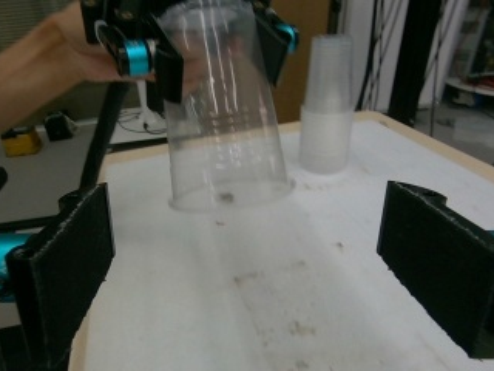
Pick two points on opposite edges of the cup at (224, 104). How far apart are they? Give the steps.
Physical size: about 5.0 cm
Edge pixels: (164, 108), (272, 101)
Size in the image = sqrt((272 - 164)^2 + (108 - 101)^2) = 108 px
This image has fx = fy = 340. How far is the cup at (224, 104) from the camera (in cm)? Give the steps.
Distance from the camera = focal length * physical size / size in the image = 340 * 5.0 / 108 = 15.7 cm
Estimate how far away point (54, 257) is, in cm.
6.4
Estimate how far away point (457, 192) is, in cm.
41.4
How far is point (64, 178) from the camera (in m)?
2.02
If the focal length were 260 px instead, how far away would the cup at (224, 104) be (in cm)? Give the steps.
Distance from the camera = focal length * physical size / size in the image = 260 * 5.0 / 108 = 12.0 cm
